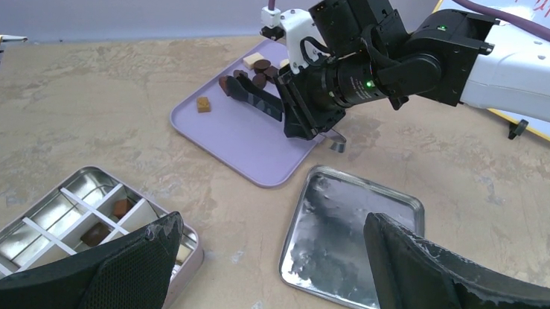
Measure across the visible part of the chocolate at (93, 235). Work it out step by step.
Real span ≈ 3.1 cm
Opposite edges: (86, 243), (106, 225)
Span in the image = √((106 − 86)² + (243 − 225)²) = 27 px
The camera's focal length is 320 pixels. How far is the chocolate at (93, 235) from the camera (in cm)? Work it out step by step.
Distance = focal length × real span ÷ span in the image = 320 × 3.1 ÷ 27 = 36.7 cm
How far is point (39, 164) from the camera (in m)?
0.440
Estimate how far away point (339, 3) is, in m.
0.297
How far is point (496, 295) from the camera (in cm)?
6.3
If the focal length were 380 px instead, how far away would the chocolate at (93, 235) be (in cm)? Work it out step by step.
Distance = focal length × real span ÷ span in the image = 380 × 3.1 ÷ 27 = 43.6 cm
